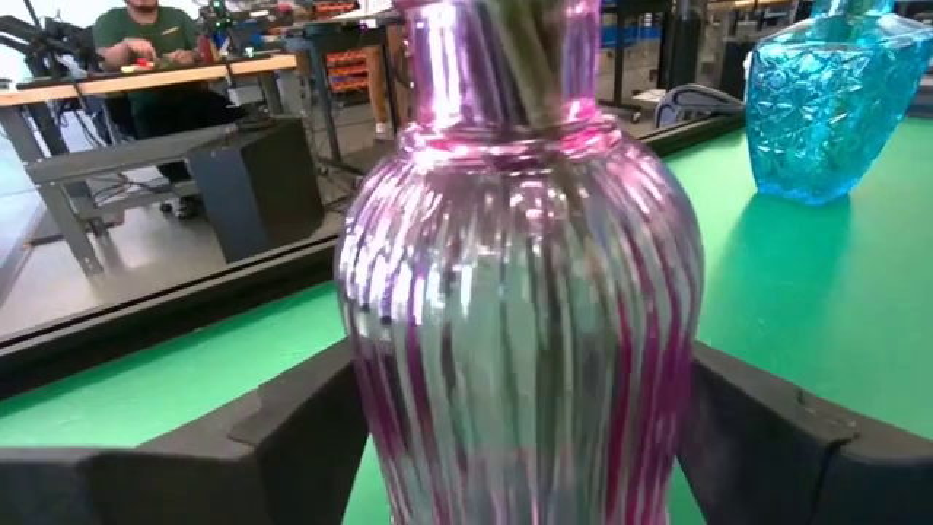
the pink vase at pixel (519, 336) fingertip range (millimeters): 42
